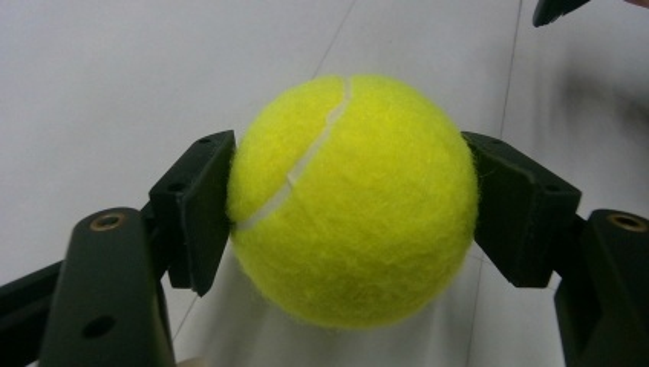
### Please report the distance between the lens and the tennis ball @ 352,187. (in cm) Leave out the unit.
5.7

### In this image, is the tennis ball @ 352,187 narrower than 2 cm? Return a boolean.
False

